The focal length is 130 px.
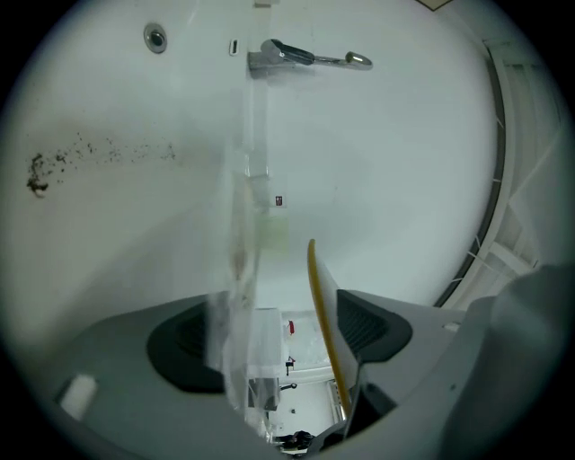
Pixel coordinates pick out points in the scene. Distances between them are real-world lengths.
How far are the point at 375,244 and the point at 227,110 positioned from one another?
2.080 feet

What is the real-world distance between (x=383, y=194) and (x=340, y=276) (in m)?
0.375

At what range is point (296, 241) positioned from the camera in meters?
0.461

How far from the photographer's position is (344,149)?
340mm

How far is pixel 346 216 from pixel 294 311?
21.27 inches

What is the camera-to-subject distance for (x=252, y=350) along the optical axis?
1.383ft

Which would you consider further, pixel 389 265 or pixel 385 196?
pixel 389 265

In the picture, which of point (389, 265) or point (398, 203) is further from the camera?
point (389, 265)

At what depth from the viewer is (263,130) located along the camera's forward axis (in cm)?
30.3

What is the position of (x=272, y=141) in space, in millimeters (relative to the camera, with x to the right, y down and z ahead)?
(-39, -232, 323)

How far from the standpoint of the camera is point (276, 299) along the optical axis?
0.593m

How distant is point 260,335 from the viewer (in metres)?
0.487

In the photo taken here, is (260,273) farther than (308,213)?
Yes

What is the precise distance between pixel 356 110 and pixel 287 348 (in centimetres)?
92.5

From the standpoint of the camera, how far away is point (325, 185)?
384 mm

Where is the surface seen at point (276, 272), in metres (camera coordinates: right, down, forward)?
(-0.044, 0.175, 0.519)

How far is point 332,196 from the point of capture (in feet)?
1.313

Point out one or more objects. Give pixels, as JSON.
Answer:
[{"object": "clear bag", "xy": [241, 296]}, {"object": "chrome tap", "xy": [305, 57]}]
